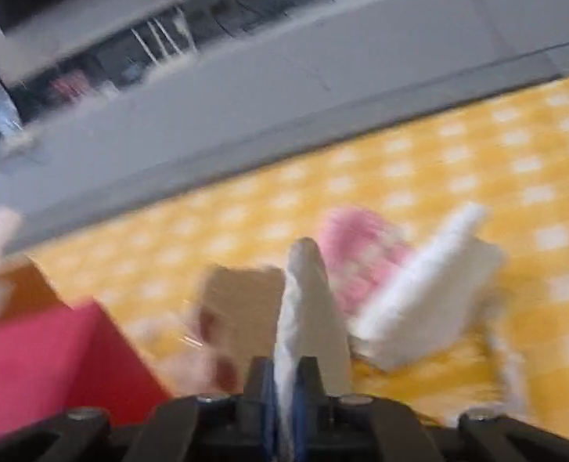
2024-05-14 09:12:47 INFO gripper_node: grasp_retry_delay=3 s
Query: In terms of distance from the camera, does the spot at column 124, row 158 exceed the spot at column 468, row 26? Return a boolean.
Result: true
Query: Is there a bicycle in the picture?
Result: No, there is no bicycle in view.
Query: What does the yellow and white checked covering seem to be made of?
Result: It seems to be made of fabric.
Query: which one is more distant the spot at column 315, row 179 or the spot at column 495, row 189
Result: spot at column 315, row 179
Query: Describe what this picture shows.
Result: A blurry view from a dark gripper shows a white item held upright over a yellow and white checked surface, with a red object on the left and pink, brown and white items lying nearby.
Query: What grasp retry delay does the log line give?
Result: 3 s
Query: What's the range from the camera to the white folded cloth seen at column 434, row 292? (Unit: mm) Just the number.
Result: 353
